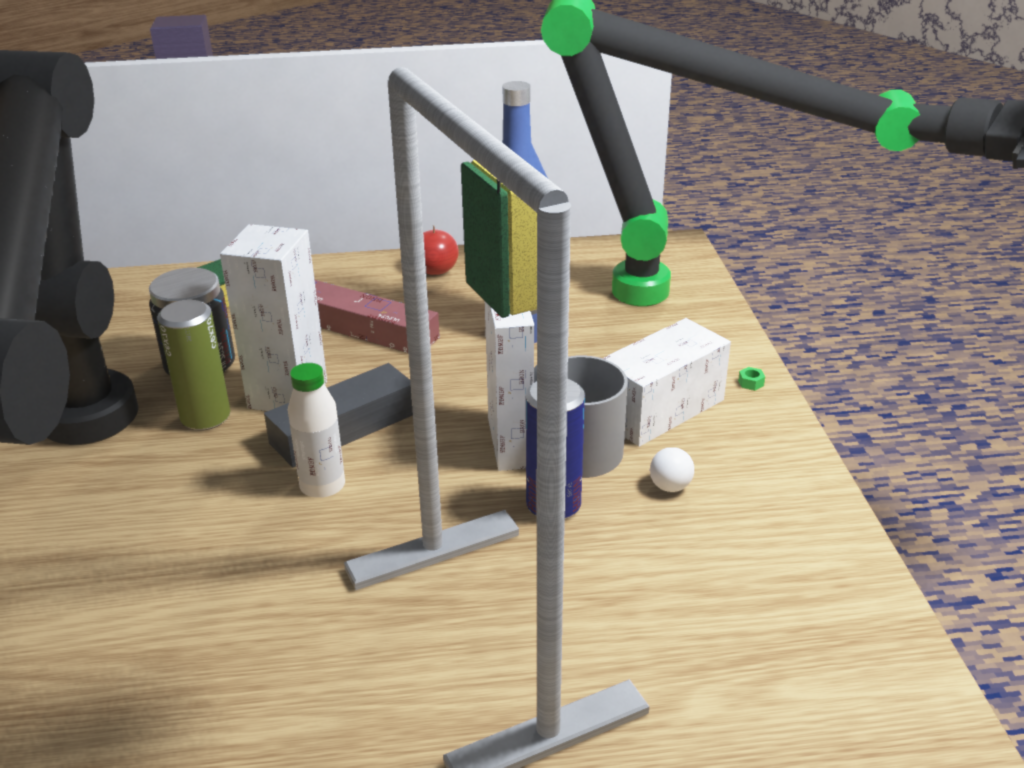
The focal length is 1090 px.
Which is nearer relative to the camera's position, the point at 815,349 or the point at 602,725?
the point at 602,725

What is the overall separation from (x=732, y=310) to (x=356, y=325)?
46.3 centimetres

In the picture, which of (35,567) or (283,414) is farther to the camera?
(283,414)

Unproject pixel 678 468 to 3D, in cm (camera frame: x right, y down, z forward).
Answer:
(15.9, 8.1, 104.4)

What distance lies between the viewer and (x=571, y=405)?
3.165 feet

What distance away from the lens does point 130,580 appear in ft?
3.21

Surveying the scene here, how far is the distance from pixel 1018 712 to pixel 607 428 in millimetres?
989

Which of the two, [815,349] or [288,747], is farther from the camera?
[815,349]

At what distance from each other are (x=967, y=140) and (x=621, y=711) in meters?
0.81

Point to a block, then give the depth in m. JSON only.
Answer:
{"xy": [355, 408], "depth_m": 1.125}

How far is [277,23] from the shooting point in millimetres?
4674

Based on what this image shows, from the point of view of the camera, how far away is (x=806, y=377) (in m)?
2.39

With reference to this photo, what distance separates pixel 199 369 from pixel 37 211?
312mm

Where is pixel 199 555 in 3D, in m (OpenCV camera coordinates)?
(-0.287, 0.157, 1.003)

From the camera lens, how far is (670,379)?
1.11 meters

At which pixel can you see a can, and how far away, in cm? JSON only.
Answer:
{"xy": [194, 364], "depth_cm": 111.3}

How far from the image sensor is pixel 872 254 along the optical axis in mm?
2861

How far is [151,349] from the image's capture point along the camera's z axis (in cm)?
129.8

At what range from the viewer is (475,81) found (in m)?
1.66
